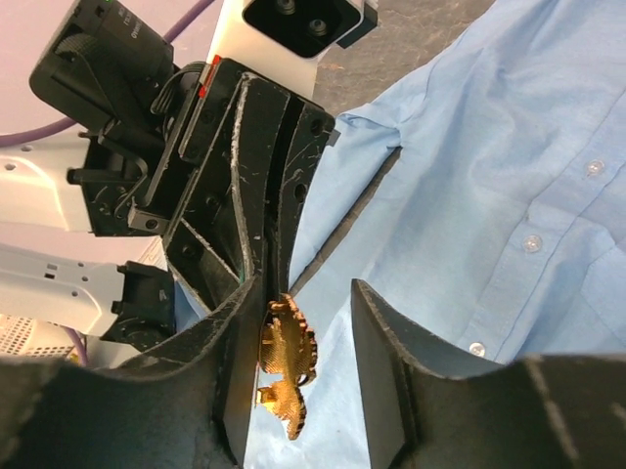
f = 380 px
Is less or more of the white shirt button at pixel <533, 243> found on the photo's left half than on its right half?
less

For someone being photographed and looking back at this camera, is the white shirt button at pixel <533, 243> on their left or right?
left

